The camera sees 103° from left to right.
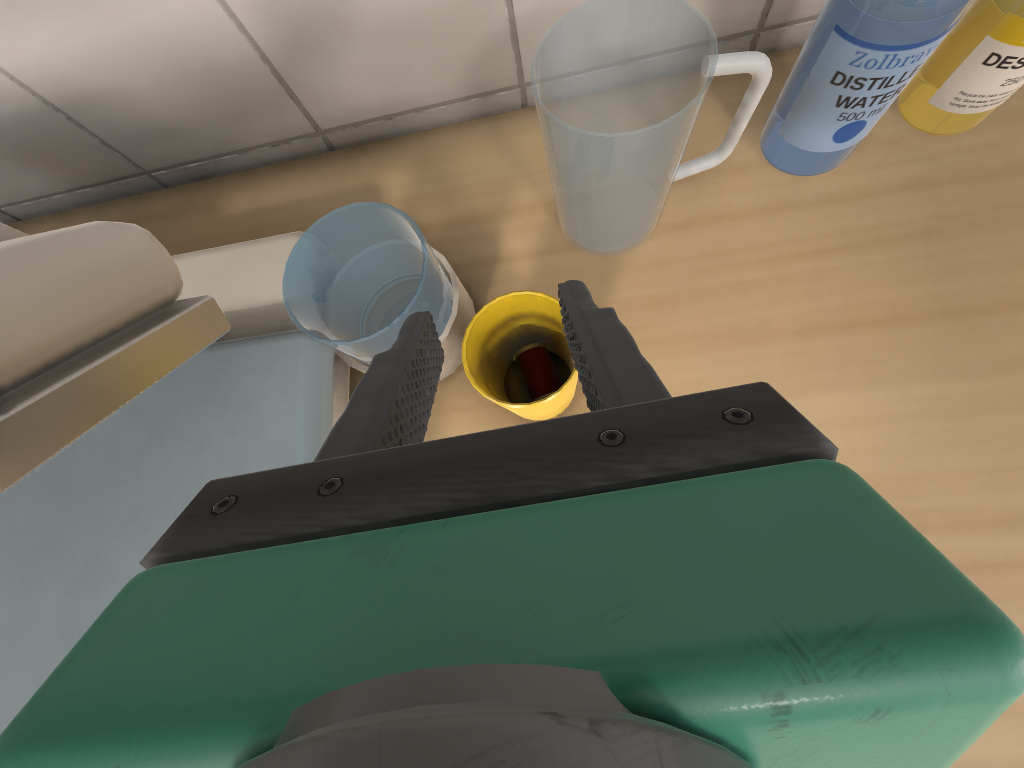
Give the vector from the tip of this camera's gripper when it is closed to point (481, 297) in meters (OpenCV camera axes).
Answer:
(-0.020, -0.046, 0.167)

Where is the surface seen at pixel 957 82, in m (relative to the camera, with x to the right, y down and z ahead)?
(0.304, -0.206, 0.280)

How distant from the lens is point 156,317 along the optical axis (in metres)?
0.166

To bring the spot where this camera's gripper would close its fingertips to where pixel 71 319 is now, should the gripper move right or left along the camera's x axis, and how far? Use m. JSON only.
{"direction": "left", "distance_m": 0.134}

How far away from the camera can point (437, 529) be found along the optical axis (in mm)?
59

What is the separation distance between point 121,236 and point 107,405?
2.50 inches

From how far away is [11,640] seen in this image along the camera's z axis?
0.784 ft

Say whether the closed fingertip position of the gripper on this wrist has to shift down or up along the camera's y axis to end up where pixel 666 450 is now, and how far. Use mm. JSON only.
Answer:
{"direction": "down", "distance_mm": 38}

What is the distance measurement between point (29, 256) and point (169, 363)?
48 mm

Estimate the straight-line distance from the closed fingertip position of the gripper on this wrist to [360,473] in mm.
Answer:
119

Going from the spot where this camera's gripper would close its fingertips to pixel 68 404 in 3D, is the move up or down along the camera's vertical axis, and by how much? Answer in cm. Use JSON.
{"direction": "down", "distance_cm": 3.4}

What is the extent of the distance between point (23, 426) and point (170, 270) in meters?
0.076

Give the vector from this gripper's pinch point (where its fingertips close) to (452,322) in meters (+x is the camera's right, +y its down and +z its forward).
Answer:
(-0.037, -0.016, 0.110)

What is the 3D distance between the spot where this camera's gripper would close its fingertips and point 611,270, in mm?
187

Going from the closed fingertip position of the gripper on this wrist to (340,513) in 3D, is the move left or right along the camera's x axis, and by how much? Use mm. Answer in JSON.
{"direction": "left", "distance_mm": 22}

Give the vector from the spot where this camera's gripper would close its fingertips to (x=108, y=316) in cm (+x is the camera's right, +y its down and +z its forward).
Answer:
(-13.3, 0.5, -4.2)

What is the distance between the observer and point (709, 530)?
0.165ft

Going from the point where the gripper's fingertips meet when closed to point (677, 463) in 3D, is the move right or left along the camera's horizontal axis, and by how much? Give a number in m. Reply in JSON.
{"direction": "right", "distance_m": 0.031}

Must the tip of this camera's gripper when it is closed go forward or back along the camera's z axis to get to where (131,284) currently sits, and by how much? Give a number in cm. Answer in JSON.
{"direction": "back", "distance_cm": 3.5}

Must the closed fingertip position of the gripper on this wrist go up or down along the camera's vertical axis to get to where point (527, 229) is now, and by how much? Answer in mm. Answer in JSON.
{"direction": "up", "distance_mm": 107}
